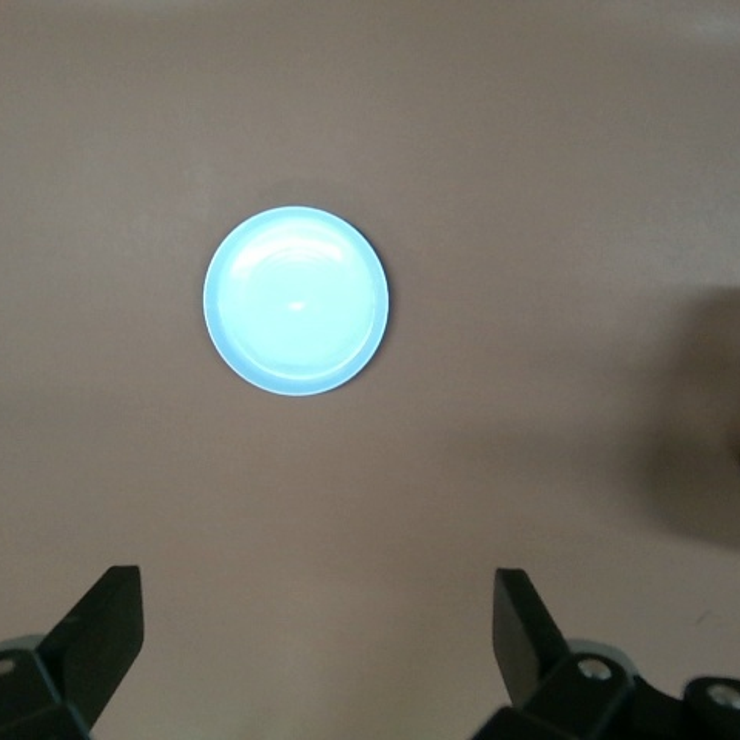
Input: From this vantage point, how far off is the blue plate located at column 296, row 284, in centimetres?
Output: 59.9 centimetres
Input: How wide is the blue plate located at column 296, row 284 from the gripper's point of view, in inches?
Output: 7.3 inches
